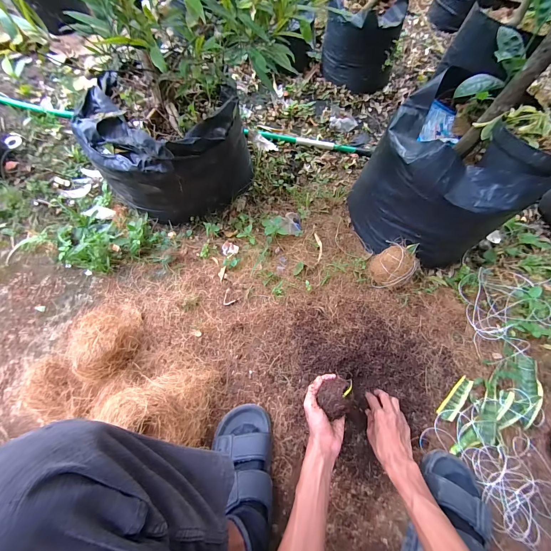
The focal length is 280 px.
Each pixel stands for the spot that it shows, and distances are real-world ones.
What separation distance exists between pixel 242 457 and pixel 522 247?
91.5 centimetres

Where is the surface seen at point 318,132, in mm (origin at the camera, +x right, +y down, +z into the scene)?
(153, -505, 999)

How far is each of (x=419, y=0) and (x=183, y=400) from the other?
6.969ft

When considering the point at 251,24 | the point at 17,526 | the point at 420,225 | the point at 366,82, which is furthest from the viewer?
the point at 366,82

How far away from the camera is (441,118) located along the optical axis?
26.65 inches

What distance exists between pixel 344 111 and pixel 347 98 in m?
0.08

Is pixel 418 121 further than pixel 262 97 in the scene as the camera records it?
No

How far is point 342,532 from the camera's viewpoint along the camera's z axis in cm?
50.3

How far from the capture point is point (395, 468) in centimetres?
44.8

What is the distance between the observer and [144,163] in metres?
0.58

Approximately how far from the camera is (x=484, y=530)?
464 millimetres

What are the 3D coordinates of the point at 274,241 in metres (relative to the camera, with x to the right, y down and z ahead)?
(-0.001, -0.089, 0.746)

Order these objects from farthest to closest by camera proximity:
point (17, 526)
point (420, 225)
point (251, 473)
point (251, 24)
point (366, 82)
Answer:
1. point (366, 82)
2. point (420, 225)
3. point (251, 473)
4. point (251, 24)
5. point (17, 526)

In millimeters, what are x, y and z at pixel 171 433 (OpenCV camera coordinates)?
(-171, 261, 468)

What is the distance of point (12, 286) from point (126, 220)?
30.1cm

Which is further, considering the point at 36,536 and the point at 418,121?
the point at 418,121

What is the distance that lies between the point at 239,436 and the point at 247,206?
0.58m

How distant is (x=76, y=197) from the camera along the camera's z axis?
0.80m

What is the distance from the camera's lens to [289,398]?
1.899ft

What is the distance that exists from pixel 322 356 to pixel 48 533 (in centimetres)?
45.1

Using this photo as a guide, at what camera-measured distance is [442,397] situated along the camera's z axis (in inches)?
23.69

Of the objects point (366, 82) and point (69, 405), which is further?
point (366, 82)

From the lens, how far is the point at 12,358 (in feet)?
1.98
